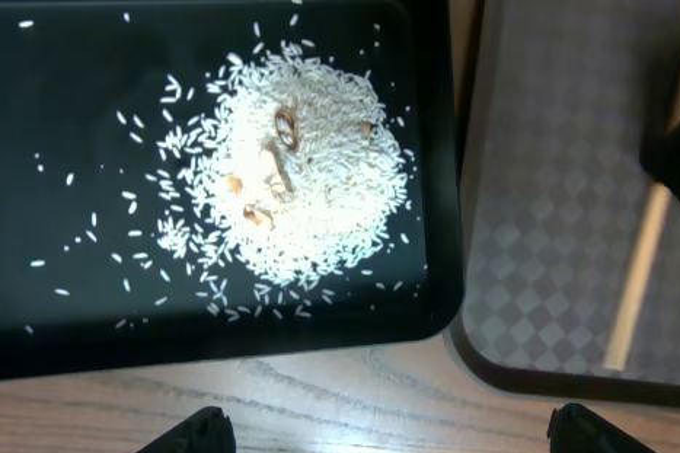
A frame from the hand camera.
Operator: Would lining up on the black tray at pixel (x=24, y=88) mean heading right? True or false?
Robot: False.
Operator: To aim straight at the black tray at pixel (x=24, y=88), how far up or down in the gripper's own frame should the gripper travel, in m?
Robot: 0.048 meters up.
